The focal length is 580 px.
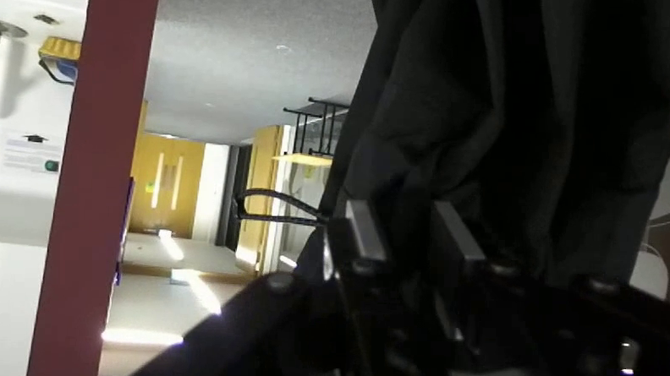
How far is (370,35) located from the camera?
4178 mm

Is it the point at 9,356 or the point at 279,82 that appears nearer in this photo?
the point at 9,356

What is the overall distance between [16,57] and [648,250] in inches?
123.34

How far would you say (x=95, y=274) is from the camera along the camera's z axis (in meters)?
1.420

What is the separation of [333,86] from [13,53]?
4.322 m

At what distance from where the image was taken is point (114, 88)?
1.419 meters

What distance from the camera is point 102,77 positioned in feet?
4.623

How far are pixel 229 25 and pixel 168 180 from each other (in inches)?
269.17

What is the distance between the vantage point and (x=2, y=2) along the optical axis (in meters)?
1.420

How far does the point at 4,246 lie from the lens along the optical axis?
157.7 cm

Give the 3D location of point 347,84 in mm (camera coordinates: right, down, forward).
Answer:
(116, -1039, 5821)

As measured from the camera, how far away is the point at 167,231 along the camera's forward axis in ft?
35.036

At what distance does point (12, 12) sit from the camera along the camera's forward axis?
4.910 feet

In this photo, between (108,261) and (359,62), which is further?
(359,62)

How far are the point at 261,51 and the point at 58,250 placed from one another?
378.8 centimetres

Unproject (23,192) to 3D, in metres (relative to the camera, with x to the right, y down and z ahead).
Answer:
(-1.036, 0.015, 1.848)

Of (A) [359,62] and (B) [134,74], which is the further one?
(A) [359,62]

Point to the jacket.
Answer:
(516, 79)
